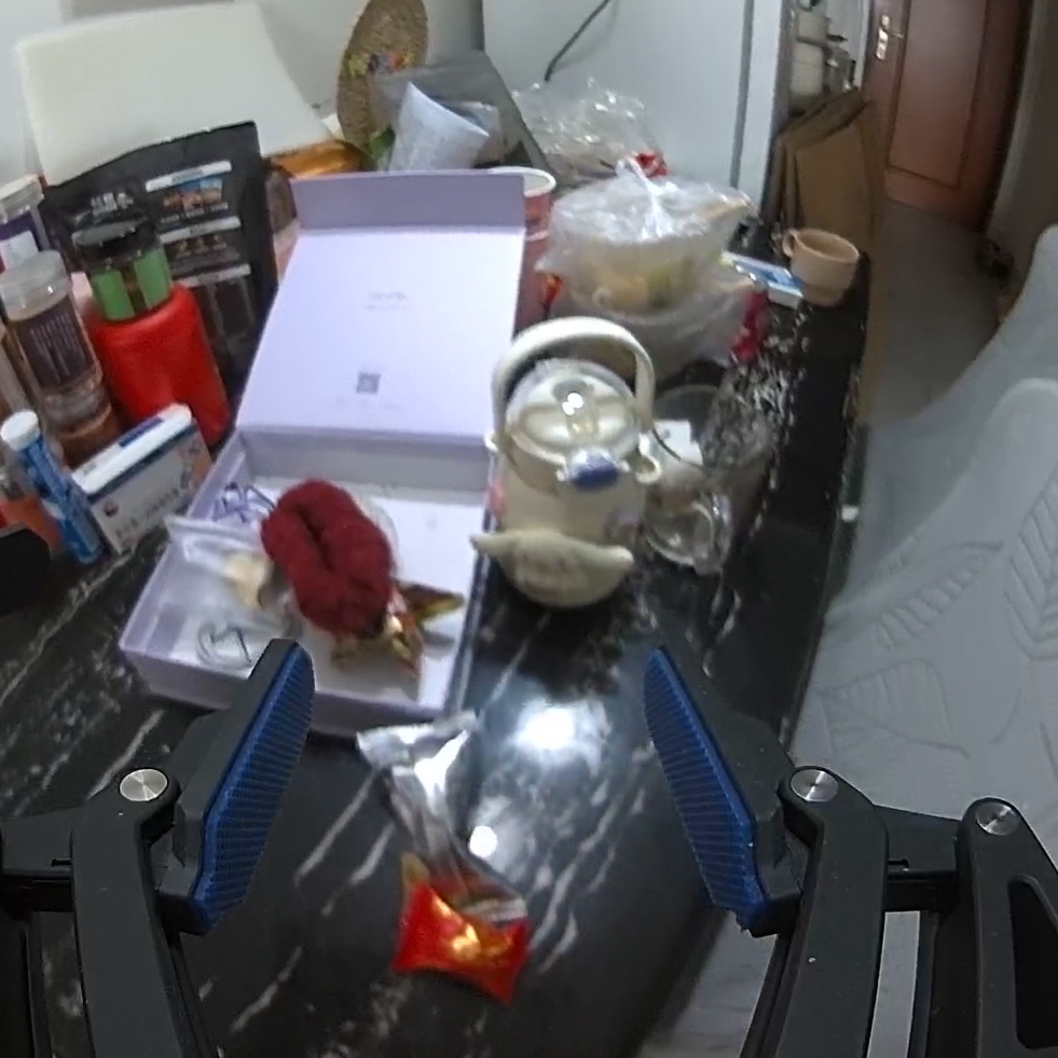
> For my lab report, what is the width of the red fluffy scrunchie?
I'd put it at 6.2 centimetres.
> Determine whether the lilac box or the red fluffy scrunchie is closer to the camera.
Pretty sure it's the red fluffy scrunchie.
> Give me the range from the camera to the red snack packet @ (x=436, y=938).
28.0 centimetres from the camera.
